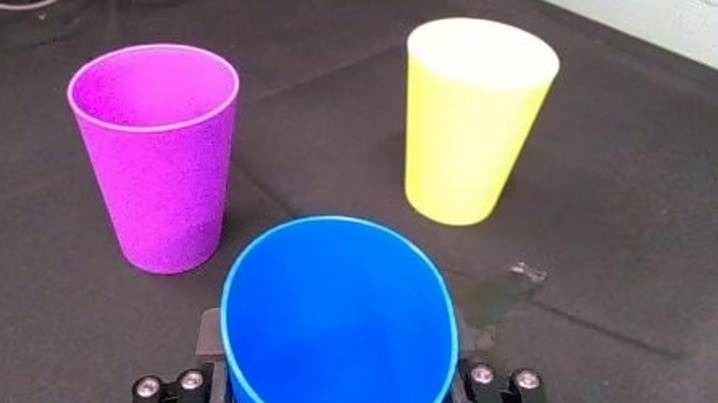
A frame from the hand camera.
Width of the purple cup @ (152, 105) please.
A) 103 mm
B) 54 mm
B) 54 mm

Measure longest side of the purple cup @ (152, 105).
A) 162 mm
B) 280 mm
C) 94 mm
C) 94 mm

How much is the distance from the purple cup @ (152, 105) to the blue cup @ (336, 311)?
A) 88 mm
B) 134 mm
B) 134 mm

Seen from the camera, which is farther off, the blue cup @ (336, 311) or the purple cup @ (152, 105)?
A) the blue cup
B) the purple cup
B) the purple cup

